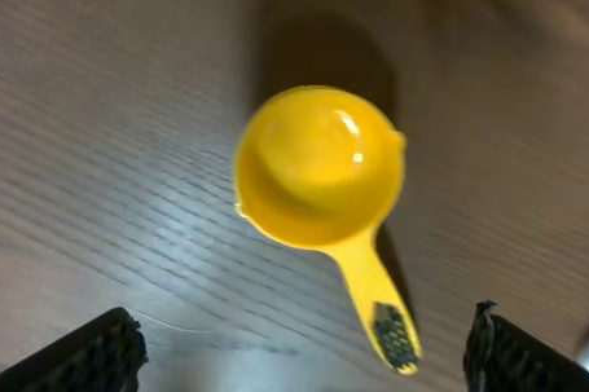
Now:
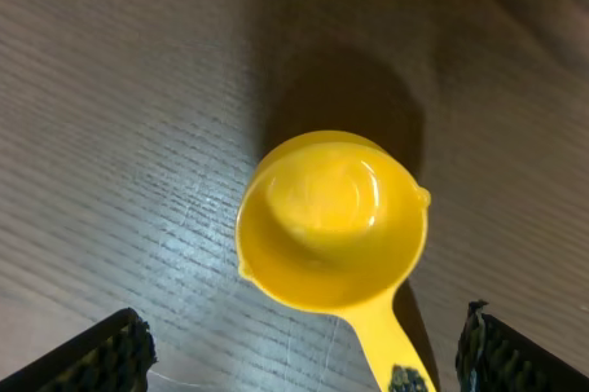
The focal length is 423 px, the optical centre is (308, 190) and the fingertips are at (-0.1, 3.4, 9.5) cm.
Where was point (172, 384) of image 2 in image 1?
[174, 331]
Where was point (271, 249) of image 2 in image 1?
[263, 194]
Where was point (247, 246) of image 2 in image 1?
[243, 187]
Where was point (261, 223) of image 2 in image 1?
[254, 169]
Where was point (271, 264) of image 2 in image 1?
[264, 207]
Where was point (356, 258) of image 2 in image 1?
[340, 202]
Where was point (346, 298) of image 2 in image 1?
[331, 236]
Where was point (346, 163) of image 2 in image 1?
[329, 116]
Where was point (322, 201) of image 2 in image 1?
[308, 151]
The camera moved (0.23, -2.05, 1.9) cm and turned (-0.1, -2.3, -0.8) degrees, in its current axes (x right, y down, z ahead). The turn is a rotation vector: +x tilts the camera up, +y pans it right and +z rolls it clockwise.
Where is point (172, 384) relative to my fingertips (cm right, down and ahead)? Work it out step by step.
In image 1: (174, 331)
Lens distortion: small
With the camera's turn undone = (174, 331) rotated by (0.1, 2.3, 0.8) degrees = (191, 327)
Disparity in y = 327 - 384 = -57 px
Pixels from centre = 327 - 190 = 137 px
Depth = (focal length * move down - pixels from centre * move ahead) / disparity = (423 * (-2.05) - 137 * 1.9) / (-57) = (-867.15 - 260.3) / (-57) = -1127.45 / (-57) = 19.8 cm
Right of the camera = (x - centre x) * depth / focal length = (172 - 308) * 19.8 / 423 = -6.4 cm
Down from the camera = (y - centre y) * depth / focal length = (384 - 190) * 19.8 / 423 = 9.1 cm
From the fingertips = (right, down, depth) - fingertips = (-6.4, 9.1, 19.8) - (-0.1, 3.4, 9.5) = (-6.3, 5.7, 10.3) cm
Between the fingers? no
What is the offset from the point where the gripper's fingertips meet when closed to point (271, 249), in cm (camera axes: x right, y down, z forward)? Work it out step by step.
In image 1: (263, 194)
Lens distortion: small
With the camera's turn undone = (263, 194) rotated by (0.1, 2.3, 0.8) degrees = (280, 193)
Disparity in y = 193 - 249 = -56 px
Pixels from centre = 193 - 190 = 3 px
Depth = (focal length * move down - pixels from centre * move ahead) / disparity = (423 * (-2.05) - 3 * 1.9) / (-56) = (-867.15 - 5.7) / (-56) = -872.85 / (-56) = 15.6 cm
Right of the camera = (x - centre x) * depth / focal length = (271 - 308) * 15.6 / 423 = -1.4 cm
Down from the camera = (y - centre y) * depth / focal length = (249 - 190) * 15.6 / 423 = 2.2 cm
From the fingertips = (right, down, depth) - fingertips = (-1.4, 2.2, 15.6) - (-0.1, 3.4, 9.5) = (-1.3, -1.2, 6.1) cm
Between the fingers? no
